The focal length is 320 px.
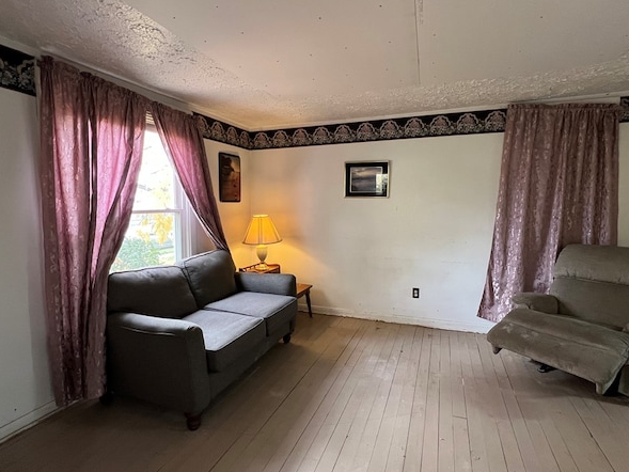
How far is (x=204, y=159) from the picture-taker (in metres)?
3.10

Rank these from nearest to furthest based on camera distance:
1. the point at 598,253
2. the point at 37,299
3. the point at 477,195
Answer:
the point at 37,299
the point at 598,253
the point at 477,195

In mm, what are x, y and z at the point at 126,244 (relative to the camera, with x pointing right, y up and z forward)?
(-1487, -64, 2593)

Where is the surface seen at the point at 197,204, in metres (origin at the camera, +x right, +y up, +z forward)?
(-1.08, 0.29, 3.02)

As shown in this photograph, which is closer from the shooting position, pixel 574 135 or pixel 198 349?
pixel 198 349

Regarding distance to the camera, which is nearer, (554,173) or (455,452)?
(455,452)

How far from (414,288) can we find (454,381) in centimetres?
123

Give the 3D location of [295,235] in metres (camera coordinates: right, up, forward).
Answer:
(-0.23, 0.01, 4.00)

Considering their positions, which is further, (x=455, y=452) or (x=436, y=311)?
(x=436, y=311)

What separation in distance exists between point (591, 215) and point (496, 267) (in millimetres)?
869

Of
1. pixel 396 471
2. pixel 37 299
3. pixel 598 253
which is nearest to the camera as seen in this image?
pixel 396 471

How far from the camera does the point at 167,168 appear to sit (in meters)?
2.96

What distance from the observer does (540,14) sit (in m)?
1.57

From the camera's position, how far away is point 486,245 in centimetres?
319

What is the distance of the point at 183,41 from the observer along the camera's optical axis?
1.85 m

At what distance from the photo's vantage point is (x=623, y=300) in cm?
241

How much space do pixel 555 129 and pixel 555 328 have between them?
1750 millimetres

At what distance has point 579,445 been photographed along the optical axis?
1.73 meters

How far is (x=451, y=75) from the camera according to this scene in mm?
2335

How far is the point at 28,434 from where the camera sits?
6.17 ft

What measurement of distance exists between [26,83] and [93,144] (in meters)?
0.43

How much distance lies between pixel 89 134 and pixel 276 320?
6.01 feet

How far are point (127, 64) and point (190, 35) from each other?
688 mm
